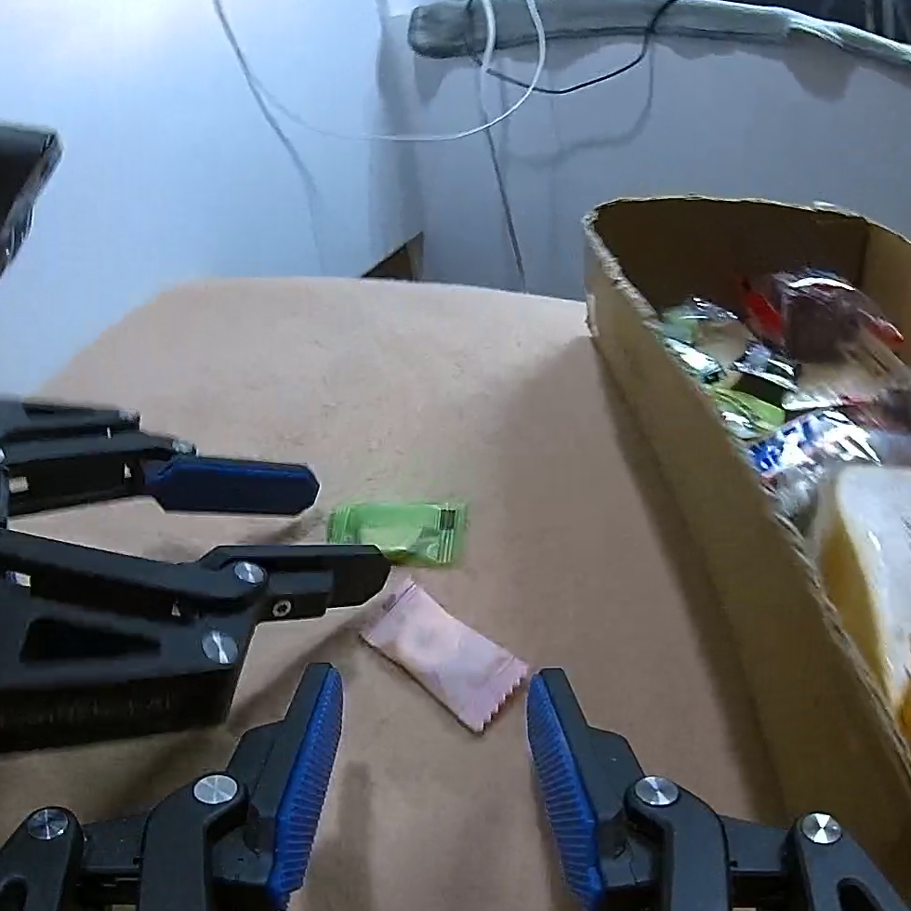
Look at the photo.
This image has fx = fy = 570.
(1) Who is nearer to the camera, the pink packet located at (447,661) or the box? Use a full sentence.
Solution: In the depth comparison of the pink packet located at (447,661) and the box, the closer one is the box.
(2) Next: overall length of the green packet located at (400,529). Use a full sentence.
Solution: The maximum extent of the green packet located at (400,529) is roughly 1.8 inches.
